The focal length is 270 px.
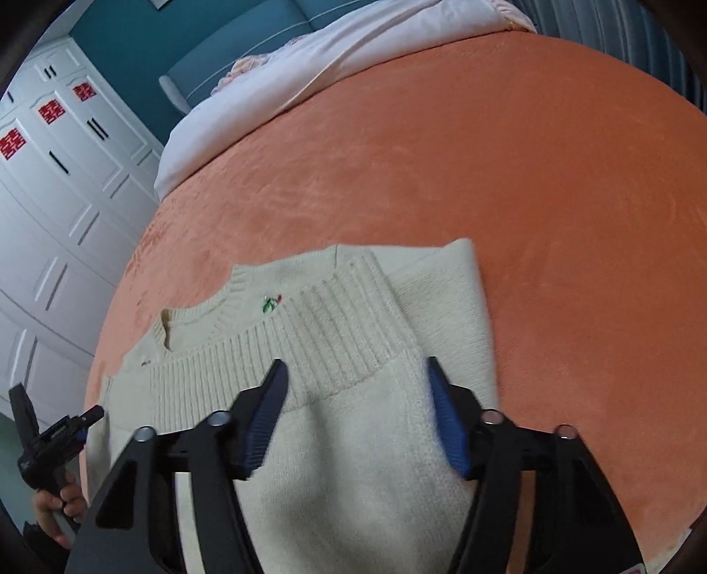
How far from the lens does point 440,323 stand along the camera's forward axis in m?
0.133

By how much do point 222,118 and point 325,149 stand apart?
2.071ft

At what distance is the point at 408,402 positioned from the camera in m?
0.116

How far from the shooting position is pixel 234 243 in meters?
0.315

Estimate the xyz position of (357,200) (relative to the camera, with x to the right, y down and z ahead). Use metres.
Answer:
(0.003, -0.092, 0.250)

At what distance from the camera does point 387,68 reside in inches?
22.39

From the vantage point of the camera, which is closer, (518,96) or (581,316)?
(581,316)

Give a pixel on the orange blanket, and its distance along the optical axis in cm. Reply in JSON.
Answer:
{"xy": [530, 175], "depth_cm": 18.0}

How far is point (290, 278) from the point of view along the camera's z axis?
0.693 feet

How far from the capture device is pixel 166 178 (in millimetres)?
783

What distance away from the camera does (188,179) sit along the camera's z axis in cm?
78.9

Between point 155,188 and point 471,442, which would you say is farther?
point 155,188

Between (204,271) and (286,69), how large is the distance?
2.447ft

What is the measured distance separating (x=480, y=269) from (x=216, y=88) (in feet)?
5.434

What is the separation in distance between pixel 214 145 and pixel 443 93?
0.751 meters

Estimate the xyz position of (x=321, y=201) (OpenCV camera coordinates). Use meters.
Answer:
(-0.035, -0.101, 0.276)

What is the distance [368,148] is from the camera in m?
0.302

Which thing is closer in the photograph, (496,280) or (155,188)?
(496,280)
